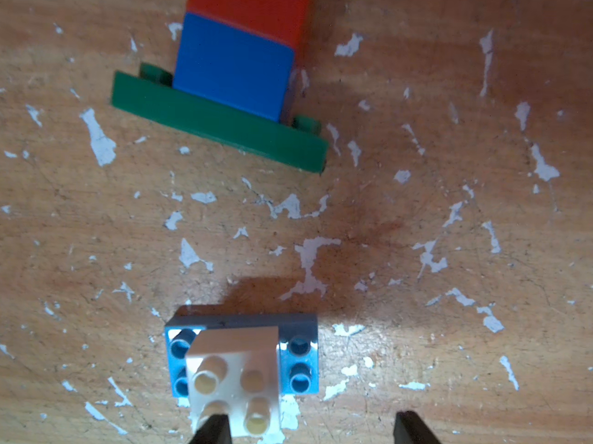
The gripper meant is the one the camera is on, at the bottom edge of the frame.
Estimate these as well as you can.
The approach-axis offset between the TCP and the white brick at column 234, row 376 is 0.6 inches.
Counting only the direction the gripper points, the light blue plate at column 301, row 363 is ahead of the jaw tips by 1.3 inches.
To line the gripper up with the white brick at column 234, row 376, it should move 1.1 inches to the left and 0.2 inches up.
Measured left/right from the fingertips, the light blue plate at column 301, row 363 sits 0.2 inches to the left.
